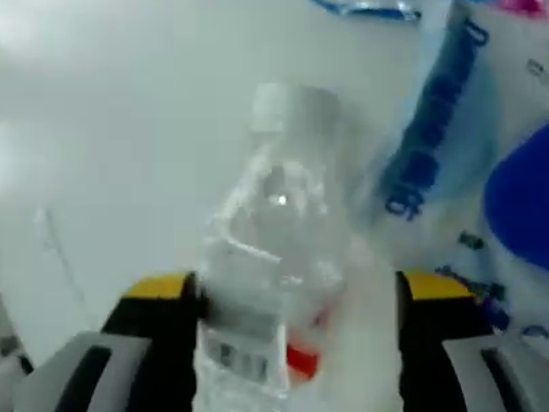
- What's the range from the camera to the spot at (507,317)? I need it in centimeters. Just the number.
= 10.4
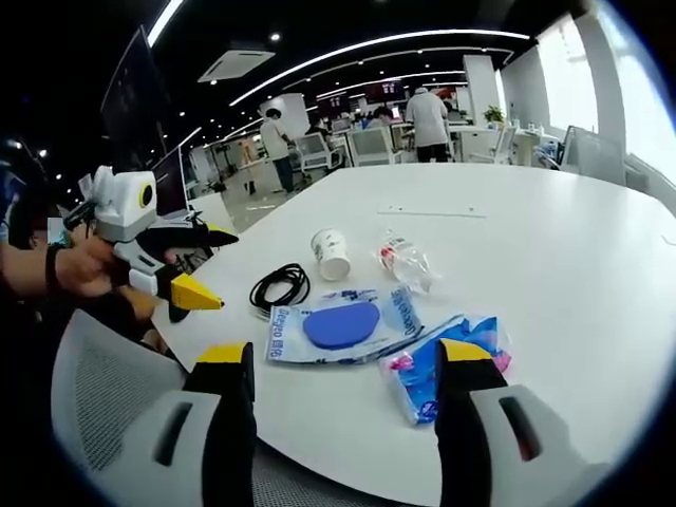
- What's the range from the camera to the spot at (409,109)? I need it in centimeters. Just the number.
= 211.6
